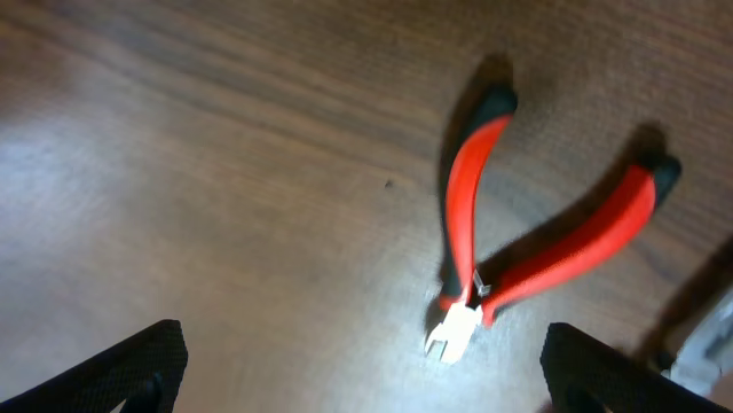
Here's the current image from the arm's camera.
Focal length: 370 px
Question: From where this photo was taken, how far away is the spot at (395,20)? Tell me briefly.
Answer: Around 117mm.

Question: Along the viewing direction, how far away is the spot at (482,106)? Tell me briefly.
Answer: 116mm.

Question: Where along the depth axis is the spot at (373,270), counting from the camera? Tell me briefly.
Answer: Approximately 155mm.

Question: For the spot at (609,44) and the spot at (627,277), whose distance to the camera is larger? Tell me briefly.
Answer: The farther one is the spot at (627,277).

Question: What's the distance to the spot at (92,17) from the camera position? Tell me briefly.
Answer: The depth is 129mm.

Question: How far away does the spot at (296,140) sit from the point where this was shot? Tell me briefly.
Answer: 137mm.

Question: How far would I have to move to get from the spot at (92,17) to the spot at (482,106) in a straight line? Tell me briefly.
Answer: About 138mm.

